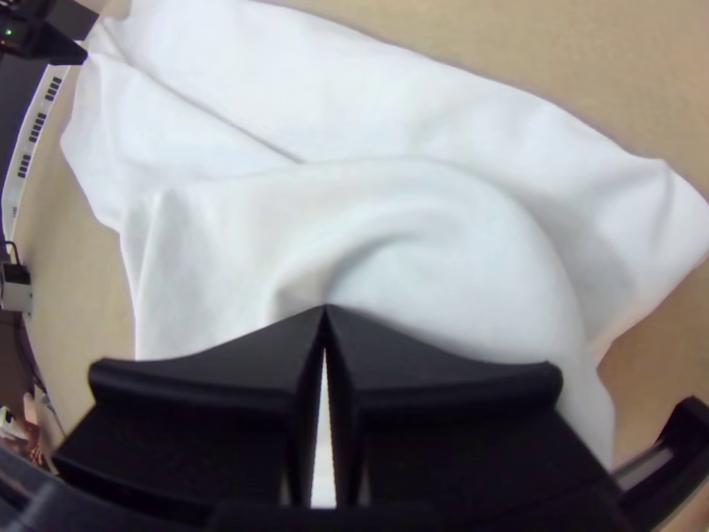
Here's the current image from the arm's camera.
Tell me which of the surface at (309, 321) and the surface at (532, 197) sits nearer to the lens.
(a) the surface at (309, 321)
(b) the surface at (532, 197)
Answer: a
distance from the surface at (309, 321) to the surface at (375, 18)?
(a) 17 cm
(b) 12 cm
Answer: a
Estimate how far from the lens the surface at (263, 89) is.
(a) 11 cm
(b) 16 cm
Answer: b
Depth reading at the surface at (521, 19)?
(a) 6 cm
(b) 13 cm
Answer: b
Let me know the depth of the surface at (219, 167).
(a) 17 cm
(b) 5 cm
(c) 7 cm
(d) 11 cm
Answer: a
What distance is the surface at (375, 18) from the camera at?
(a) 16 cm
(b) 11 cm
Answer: a
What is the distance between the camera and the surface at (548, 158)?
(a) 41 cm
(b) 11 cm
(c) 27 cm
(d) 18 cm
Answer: b
